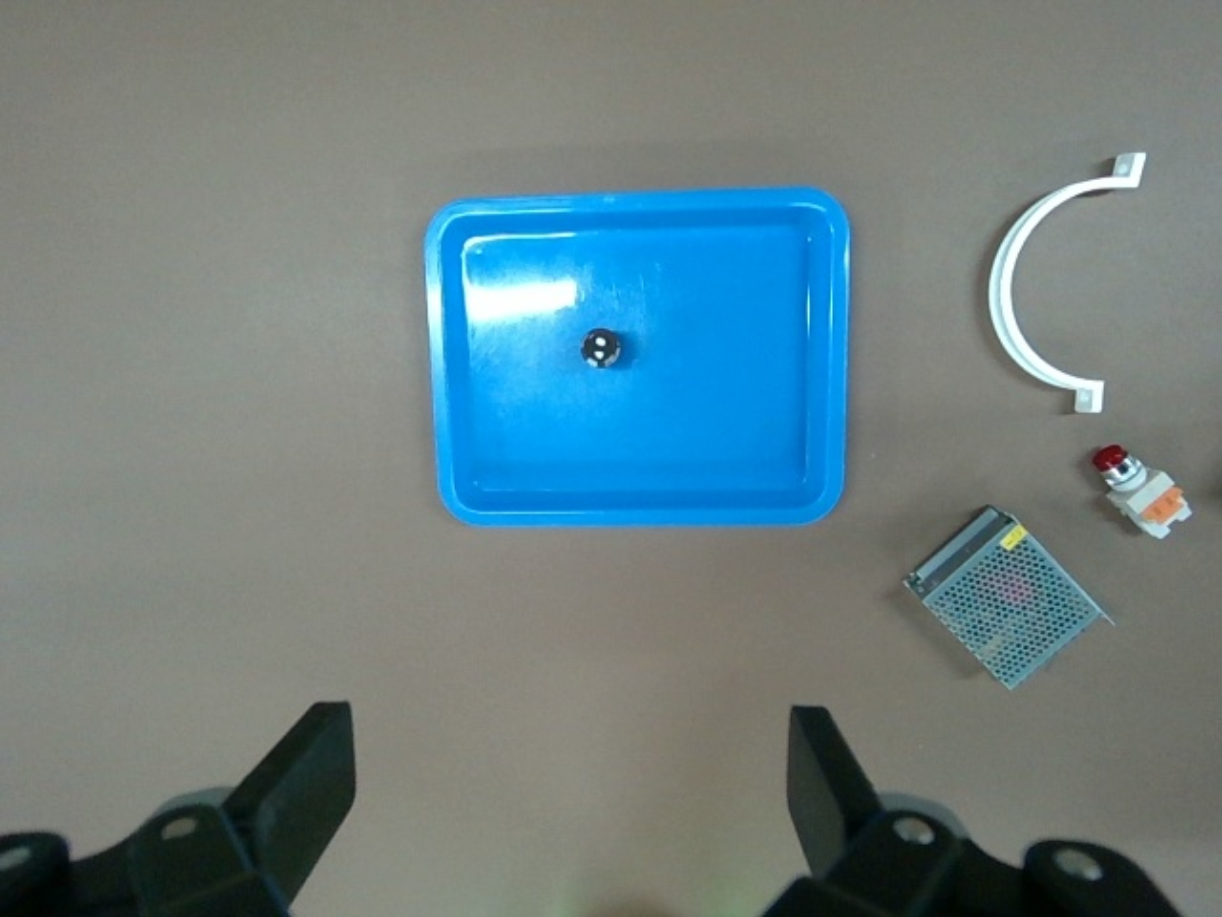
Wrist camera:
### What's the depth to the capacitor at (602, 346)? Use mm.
576 mm

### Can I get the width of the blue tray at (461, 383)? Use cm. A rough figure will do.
34 cm

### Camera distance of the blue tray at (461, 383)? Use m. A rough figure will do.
0.63 m

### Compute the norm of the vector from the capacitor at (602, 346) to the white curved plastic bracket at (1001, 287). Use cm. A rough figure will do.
32 cm

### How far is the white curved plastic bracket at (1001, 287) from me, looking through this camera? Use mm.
579 mm

